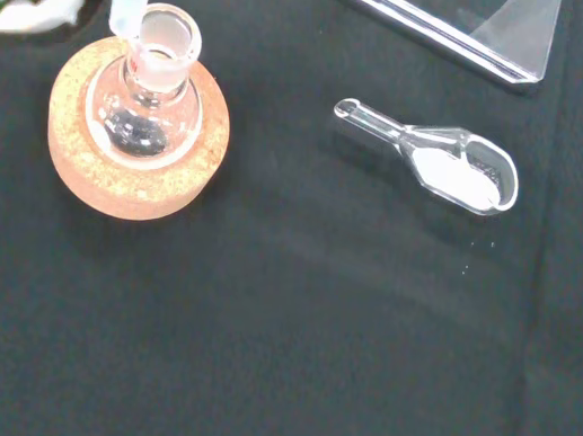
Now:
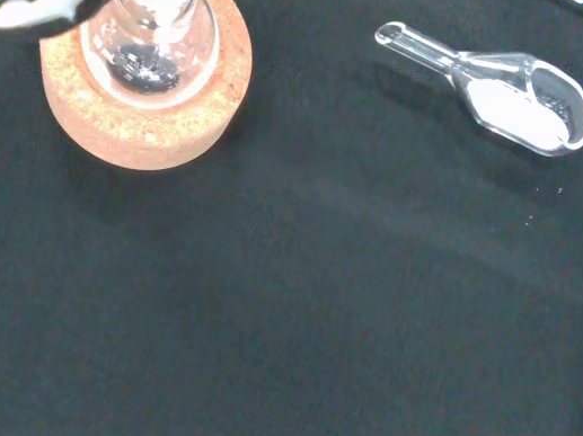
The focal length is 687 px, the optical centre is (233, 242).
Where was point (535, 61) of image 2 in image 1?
[469, 135]
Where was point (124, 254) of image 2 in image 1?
[114, 292]
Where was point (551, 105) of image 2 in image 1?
[485, 171]
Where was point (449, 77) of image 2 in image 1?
[397, 146]
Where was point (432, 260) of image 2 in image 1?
[382, 303]
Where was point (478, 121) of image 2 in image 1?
[422, 183]
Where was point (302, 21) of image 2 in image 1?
[272, 95]
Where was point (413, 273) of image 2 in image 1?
[365, 314]
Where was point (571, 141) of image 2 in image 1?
[501, 203]
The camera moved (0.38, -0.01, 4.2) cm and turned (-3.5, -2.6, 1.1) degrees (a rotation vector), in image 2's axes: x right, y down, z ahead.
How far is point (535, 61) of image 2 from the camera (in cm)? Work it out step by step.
Same point in image 1: (469, 135)
Lens distortion: small
With the camera's turn undone = (469, 135) rotated by (3.5, 2.6, -1.1) degrees = (505, 84)
Shift in x = 505 − 535 = -30 px
Pixels from centre = 505 − 233 = 272 px
Depth = (focal length × move right − pixels from centre × move ahead) / shift = (687 × 0.38 − 272 × 4.2) / (-30) = (261.06 − 1142.4) / (-30) = -881.34 / (-30) = 29.4 cm
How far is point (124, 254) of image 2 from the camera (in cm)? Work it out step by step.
Same point in image 1: (114, 292)
Lens distortion: small
With the camera's turn undone = (114, 292) rotated by (3.5, 2.6, -1.1) degrees = (147, 252)
Shift in x = 147 − 124 = 23 px
Pixels from centre = 147 − 233 = -86 px
Depth = (focal length × move right − pixels from centre × move ahead) / shift = (687 × 0.38 − (-86) × 4.2) / 23 = (261.06 − (-361.2)) / 23 = 622.26 / 23 = 27.1 cm
